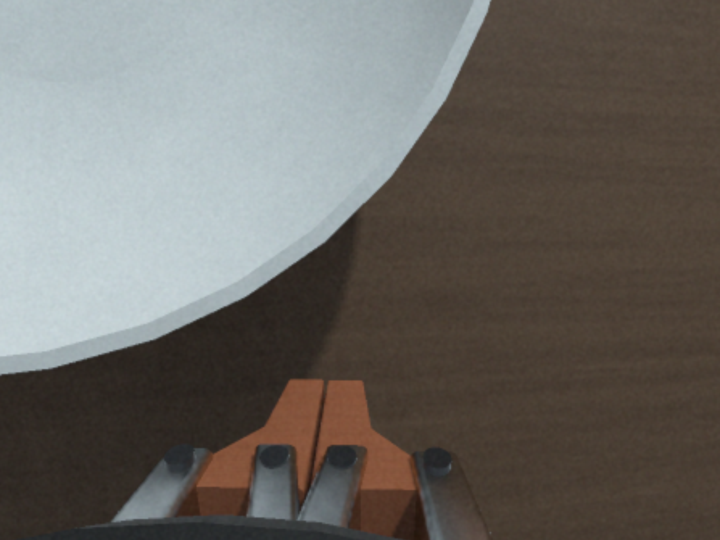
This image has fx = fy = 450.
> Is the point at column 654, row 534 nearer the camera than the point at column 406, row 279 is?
No.
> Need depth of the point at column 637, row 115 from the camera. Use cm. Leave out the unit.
13.6
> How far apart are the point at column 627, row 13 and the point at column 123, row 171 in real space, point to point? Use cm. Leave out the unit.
14.9
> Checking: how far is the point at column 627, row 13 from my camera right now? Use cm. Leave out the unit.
13.1
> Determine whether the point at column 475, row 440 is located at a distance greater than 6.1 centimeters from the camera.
Yes.
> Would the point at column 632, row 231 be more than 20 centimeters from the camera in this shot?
No.
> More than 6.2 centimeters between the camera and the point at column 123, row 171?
Yes.
